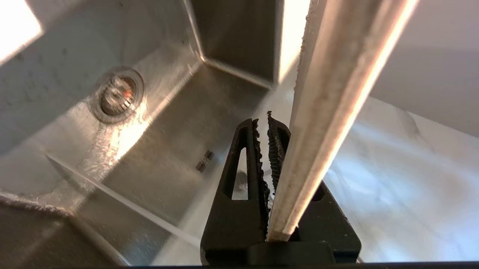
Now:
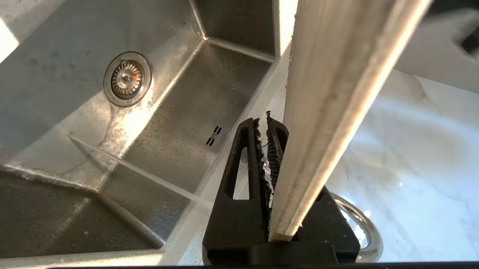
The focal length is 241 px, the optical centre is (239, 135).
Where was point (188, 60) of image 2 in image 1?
[184, 80]
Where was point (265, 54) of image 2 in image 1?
[263, 80]
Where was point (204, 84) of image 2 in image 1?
[198, 105]
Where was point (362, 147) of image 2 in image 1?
[355, 180]
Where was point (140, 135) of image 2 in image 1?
[126, 155]
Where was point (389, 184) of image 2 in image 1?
[381, 221]
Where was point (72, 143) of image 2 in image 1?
[48, 162]
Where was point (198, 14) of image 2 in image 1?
[198, 34]
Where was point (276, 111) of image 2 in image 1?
hidden
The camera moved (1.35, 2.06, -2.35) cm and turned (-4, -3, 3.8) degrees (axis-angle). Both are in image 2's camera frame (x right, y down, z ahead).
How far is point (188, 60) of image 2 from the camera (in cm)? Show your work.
In image 1: (184, 80)
Lens distortion: small
With the camera's turn undone = (184, 80) rotated by (4, 3, -3.8) degrees = (192, 66)
Shift in y = 66 - 60 = 6 px, too small to triangulate
Estimated depth ≈ 61.7 cm
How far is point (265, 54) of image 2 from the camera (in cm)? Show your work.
In image 1: (263, 80)
Lens distortion: small
With the camera's turn undone = (263, 80) rotated by (4, 3, -3.8) degrees = (272, 60)
Shift in x = 272 - 265 = 7 px, too small to triangulate
Estimated depth ≈ 60.5 cm
